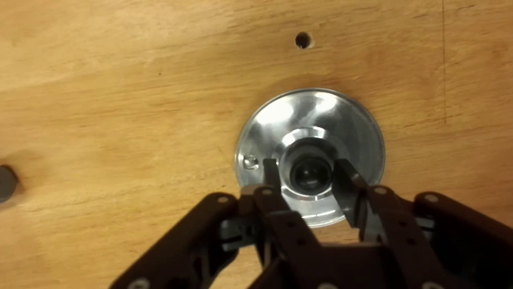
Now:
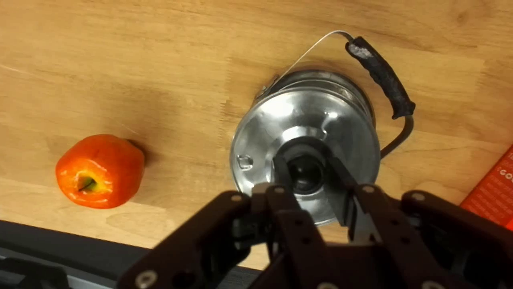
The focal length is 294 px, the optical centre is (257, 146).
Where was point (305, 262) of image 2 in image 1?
on the gripper
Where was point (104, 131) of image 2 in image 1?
out of view
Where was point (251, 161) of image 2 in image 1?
moved
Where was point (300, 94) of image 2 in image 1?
moved
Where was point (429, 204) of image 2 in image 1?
on the gripper
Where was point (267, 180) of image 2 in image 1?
moved
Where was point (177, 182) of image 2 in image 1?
out of view
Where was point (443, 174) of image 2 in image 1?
out of view
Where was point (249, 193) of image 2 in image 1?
moved
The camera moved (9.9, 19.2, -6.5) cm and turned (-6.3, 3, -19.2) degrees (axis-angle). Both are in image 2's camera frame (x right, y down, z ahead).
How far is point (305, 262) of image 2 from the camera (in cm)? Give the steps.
Match in image 1: it moves with the camera, so can't triangulate
Estimated depth ≈ 7.7 cm
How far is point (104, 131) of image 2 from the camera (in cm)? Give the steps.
Match in image 1: out of view, so can't triangulate
Estimated depth ≈ 34.8 cm
